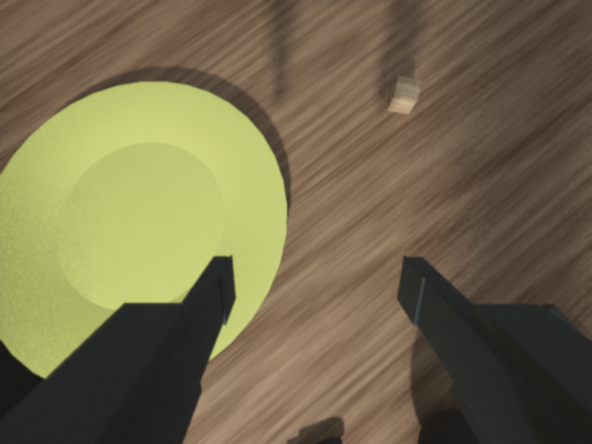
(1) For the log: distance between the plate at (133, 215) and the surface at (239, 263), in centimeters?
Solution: They're about 10.7 cm apart.
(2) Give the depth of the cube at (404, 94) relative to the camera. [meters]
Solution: Looks like 0.211 m.
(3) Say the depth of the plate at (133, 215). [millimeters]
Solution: About 218 mm from the camera.
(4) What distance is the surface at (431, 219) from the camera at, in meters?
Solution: Somewhere near 0.208 m.
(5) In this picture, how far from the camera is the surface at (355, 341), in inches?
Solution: 7.6 in, roughly.
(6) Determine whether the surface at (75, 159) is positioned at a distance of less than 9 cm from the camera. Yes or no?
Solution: no
